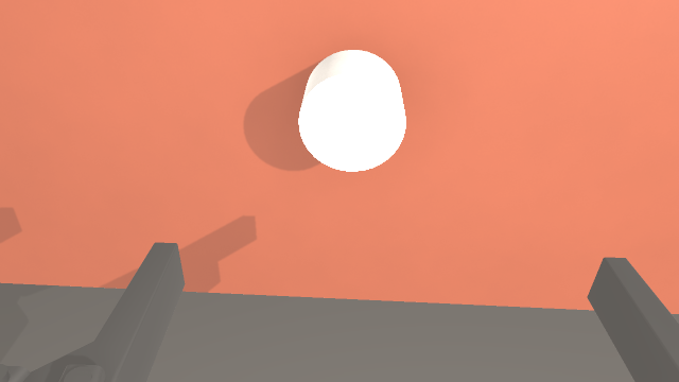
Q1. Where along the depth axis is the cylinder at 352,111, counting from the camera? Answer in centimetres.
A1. Approximately 20.7 cm.

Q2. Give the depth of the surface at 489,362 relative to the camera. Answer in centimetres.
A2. About 47.5 cm from the camera.

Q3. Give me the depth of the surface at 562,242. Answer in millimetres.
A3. About 278 mm.

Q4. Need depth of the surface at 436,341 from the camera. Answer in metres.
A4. 0.495 m.

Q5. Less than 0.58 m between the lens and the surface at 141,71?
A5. Yes.

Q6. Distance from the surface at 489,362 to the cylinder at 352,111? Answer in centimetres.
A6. I get 36.0 cm.

